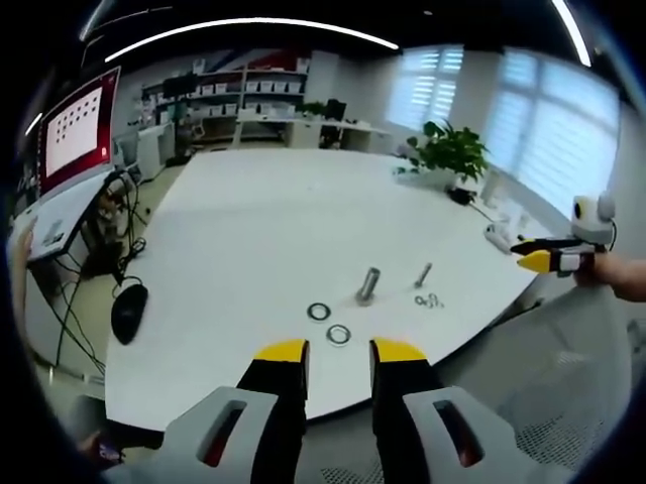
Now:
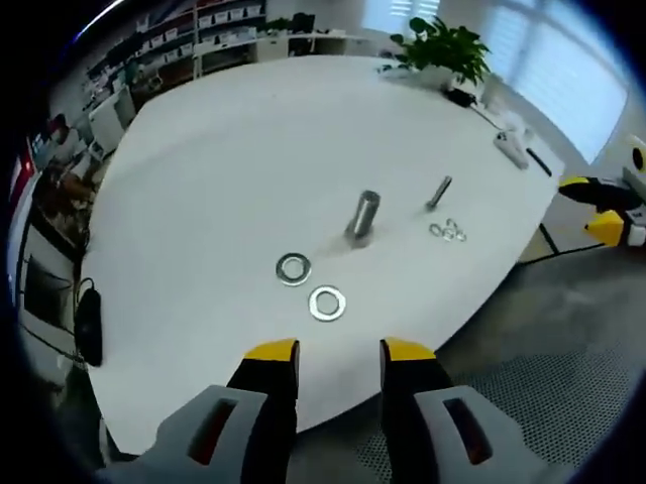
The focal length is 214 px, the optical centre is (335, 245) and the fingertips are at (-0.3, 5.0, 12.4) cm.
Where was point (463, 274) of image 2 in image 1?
[438, 330]
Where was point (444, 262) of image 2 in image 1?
[424, 321]
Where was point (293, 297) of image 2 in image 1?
[316, 330]
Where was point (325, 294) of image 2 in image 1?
[338, 330]
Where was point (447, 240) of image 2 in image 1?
[428, 308]
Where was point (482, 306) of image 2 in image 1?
[453, 353]
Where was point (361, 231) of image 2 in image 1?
[367, 295]
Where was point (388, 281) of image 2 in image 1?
[381, 328]
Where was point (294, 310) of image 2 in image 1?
[316, 337]
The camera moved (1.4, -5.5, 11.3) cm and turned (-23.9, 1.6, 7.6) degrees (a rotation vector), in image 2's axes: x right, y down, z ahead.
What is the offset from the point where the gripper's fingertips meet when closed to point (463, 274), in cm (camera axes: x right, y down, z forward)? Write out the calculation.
In image 1: (438, 330)
Lens distortion: too large to triangulate
Depth by eye ~ 23.4 cm
Right of the camera ~ 16.2 cm
Down from the camera ~ 3.7 cm
From the fingertips = (right, down, depth) - fingertips = (16.2, 3.7, 23.4) - (-0.3, 5.0, 12.4) = (16.5, -1.3, 11.0) cm
Is that point where the fingertips would close? no
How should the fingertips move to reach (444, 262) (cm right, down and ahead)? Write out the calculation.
In image 1: (424, 321)
Lens distortion: too large to triangulate
Depth by eye ~ 24.0 cm
Right of the camera ~ 13.5 cm
Down from the camera ~ 2.1 cm
From the fingertips = (right, down, depth) - fingertips = (13.5, 2.1, 24.0) - (-0.3, 5.0, 12.4) = (13.8, -2.9, 11.6) cm
Is that point where the fingertips would close? no
